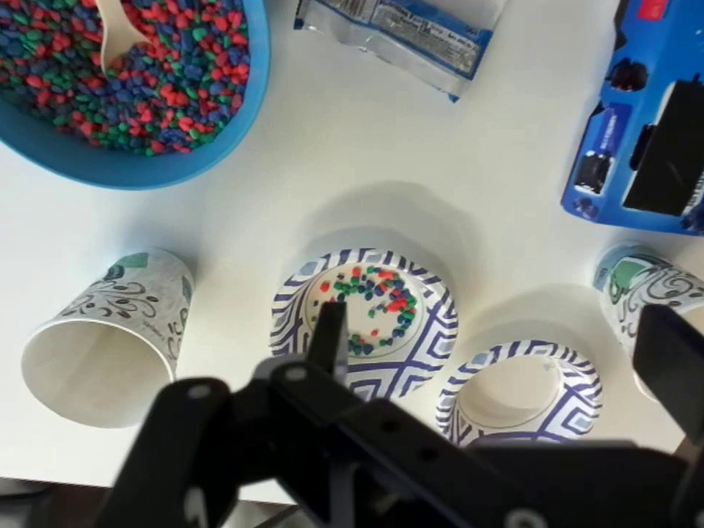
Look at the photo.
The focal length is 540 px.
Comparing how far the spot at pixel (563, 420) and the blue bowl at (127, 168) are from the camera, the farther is the spot at pixel (563, 420).
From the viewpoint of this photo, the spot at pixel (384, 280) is 43.9cm away.
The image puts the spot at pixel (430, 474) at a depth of 7.9cm.
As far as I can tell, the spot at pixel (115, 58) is 33.3cm from the camera.
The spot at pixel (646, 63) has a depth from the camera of 32.4cm.
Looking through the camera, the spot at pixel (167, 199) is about 40.5cm away.
